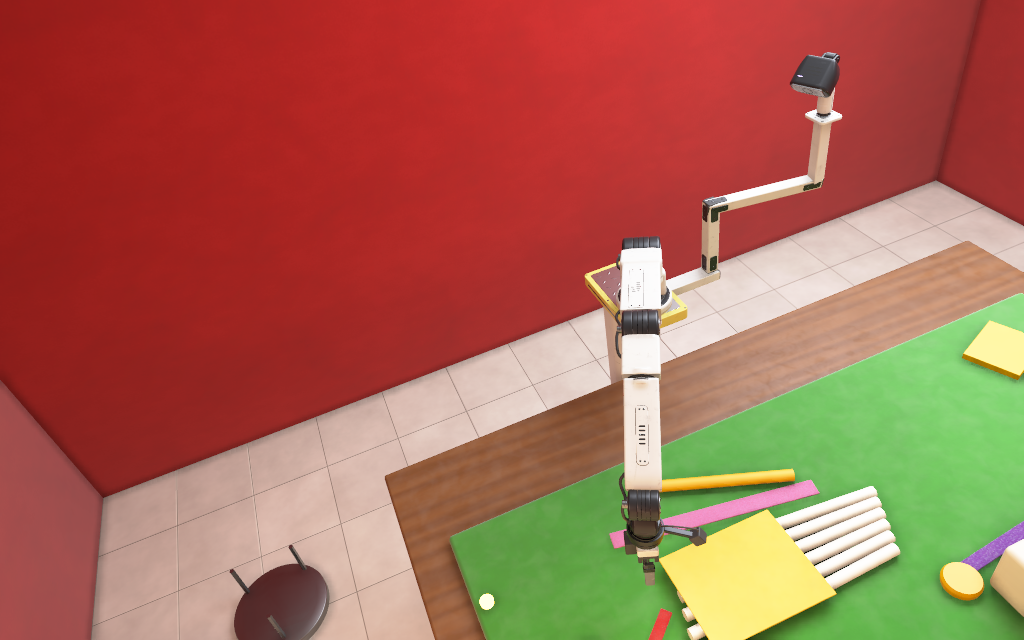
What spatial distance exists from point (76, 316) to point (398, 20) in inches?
58.74

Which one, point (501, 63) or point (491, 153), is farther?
point (491, 153)

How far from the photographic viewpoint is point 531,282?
3.14m

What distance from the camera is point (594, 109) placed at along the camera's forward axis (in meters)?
2.77

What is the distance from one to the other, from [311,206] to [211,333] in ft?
2.08

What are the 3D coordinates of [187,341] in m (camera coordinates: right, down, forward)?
(-1.213, 0.080, 2.701)

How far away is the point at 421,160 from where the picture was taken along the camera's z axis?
8.628ft

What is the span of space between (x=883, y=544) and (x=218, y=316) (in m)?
2.26

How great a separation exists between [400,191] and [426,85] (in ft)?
1.31

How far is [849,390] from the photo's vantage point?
1.83 metres

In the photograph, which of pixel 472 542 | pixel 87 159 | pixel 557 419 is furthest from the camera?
pixel 87 159

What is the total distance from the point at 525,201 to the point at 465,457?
131.4 centimetres

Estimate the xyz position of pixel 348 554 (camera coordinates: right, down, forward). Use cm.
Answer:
(-58.2, 83.5, 257.3)

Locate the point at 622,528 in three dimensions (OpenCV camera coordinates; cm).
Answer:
(25.0, 47.2, 163.6)

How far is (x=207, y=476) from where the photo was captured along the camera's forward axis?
296.5 centimetres

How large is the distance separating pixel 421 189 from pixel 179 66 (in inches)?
34.94

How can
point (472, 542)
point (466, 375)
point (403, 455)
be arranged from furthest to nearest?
point (466, 375)
point (403, 455)
point (472, 542)

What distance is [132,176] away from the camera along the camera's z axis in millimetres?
2301

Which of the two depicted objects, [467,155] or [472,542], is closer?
[472,542]

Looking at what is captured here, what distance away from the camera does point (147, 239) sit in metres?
2.43

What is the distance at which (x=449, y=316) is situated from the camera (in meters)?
3.08

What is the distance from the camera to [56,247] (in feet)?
7.68

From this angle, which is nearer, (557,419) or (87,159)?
(557,419)
